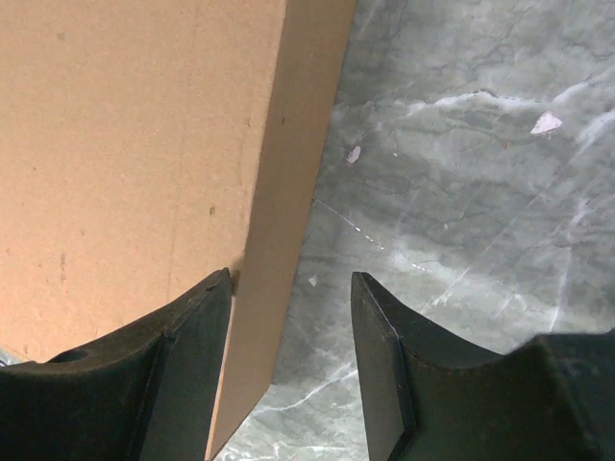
What is the distance between the camera and point (453, 269)?
a: 9.8 cm
b: 2.7 cm
c: 5.2 cm
d: 18.4 cm
Answer:
d
Need the farther of point (218, 435) and point (258, 390) from the camera.
a: point (218, 435)
b: point (258, 390)
Answer:
b
Which would the camera see as farther away: point (71, 256) or point (78, 97)?
a: point (78, 97)
b: point (71, 256)
Answer:
b
What is the true 3D distance from point (610, 308) to point (258, 390)?
a: 11.1 cm
b: 16.8 cm
c: 7.3 cm
Answer:
b
Can you measure point (71, 256) to point (218, 435)?
a: 10.4 cm
b: 15.4 cm
c: 22.8 cm
Answer:
a
For the log: distance between point (453, 269) and point (371, 230)?
a: 1.9 cm
b: 4.0 cm
Answer:
b
